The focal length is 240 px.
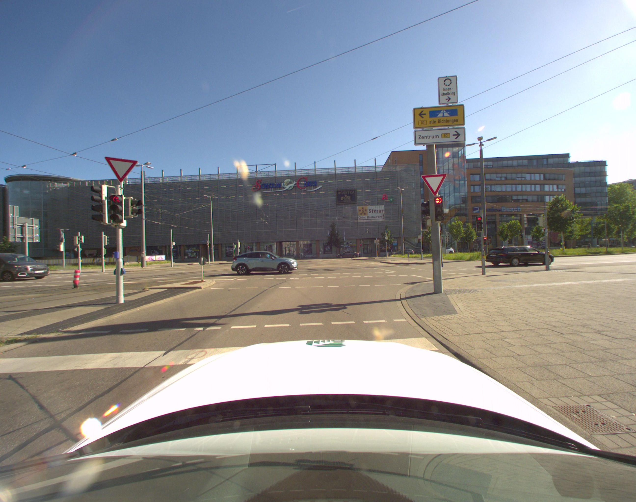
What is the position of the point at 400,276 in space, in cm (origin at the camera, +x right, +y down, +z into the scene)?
(428, 146, 1300)

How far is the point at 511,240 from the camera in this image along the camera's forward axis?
67.1 metres

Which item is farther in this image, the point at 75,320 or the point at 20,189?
the point at 20,189

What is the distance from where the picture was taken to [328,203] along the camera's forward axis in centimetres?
7068

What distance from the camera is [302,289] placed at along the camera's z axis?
9498mm

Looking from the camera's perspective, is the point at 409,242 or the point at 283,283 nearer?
the point at 283,283

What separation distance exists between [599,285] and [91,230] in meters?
95.7

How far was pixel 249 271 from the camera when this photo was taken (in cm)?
1549

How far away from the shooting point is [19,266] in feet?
49.2

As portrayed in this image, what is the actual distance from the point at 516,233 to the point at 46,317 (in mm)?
56350

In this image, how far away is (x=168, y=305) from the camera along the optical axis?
6868 mm

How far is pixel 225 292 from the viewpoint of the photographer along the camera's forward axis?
8856 mm

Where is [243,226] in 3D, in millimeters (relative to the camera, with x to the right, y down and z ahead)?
(-21195, -6210, 63834)

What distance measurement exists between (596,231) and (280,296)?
92.6 m

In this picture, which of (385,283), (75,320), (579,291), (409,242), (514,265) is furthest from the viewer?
(409,242)

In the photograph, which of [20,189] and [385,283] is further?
[20,189]

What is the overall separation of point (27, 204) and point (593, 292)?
4271 inches

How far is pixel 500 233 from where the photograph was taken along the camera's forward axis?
57.4 m

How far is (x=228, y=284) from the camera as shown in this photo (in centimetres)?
1075

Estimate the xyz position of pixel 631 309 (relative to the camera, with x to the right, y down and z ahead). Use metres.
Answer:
(6.26, 1.20, 4.83)

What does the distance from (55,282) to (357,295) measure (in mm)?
17976

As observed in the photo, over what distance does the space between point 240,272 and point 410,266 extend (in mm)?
12720

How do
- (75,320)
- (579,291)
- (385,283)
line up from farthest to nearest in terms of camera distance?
(385,283) > (579,291) > (75,320)
